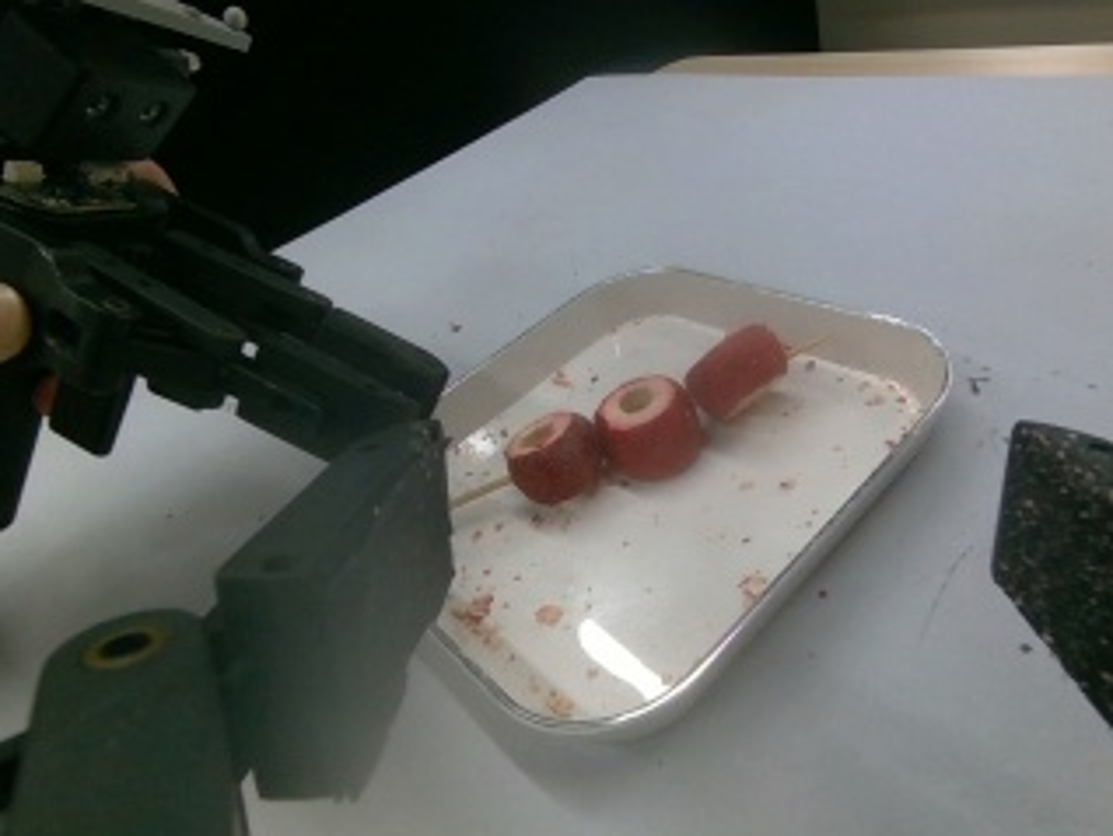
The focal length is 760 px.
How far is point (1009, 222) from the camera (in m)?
0.280
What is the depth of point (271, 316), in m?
0.209
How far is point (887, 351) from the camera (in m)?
0.224
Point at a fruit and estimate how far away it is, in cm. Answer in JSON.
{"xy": [645, 418], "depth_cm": 21.4}
